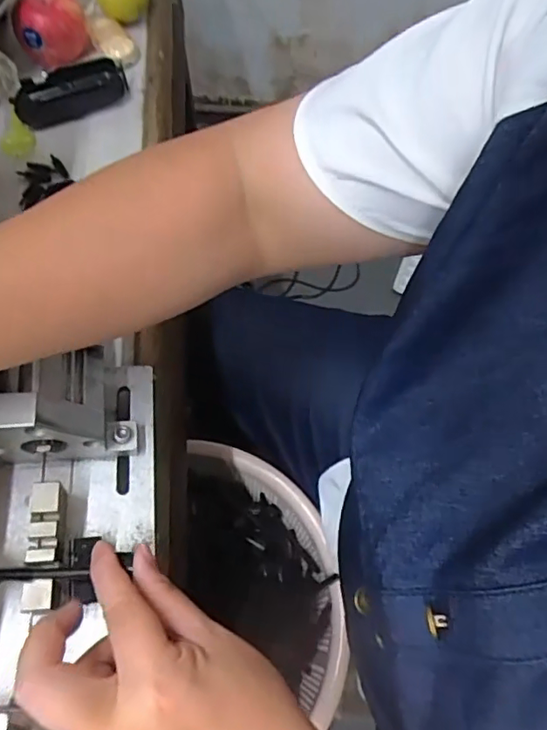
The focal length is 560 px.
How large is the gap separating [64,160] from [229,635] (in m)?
0.463

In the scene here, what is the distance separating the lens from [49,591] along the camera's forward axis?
301 mm

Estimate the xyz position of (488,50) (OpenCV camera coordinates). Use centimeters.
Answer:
(7.9, -11.5, 20.4)

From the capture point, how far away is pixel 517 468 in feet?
0.688

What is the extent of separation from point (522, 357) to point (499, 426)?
0.092 feet

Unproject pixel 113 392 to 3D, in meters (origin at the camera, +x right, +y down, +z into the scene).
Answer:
(-0.112, 0.019, 0.389)

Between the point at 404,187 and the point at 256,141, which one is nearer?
the point at 404,187

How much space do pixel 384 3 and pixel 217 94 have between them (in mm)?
646

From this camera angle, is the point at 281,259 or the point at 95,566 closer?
the point at 95,566

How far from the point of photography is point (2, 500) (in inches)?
13.82

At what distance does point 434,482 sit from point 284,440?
34.1 centimetres

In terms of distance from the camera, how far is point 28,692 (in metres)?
0.224

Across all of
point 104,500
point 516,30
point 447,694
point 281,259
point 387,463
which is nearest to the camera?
point 516,30

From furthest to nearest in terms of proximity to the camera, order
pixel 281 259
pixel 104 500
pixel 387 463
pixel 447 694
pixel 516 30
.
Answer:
pixel 104 500, pixel 281 259, pixel 387 463, pixel 447 694, pixel 516 30

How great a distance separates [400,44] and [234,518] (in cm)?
46.6

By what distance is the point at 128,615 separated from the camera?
0.261 meters

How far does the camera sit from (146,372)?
0.404m

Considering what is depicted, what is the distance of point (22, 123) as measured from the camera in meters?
0.539

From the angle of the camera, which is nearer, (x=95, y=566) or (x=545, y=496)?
(x=545, y=496)

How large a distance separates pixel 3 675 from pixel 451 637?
24.3 centimetres

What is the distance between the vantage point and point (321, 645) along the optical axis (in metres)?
0.540

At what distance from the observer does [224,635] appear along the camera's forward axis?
0.916 ft

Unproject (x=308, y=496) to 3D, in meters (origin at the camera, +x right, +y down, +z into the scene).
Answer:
(0.034, 0.130, 0.559)
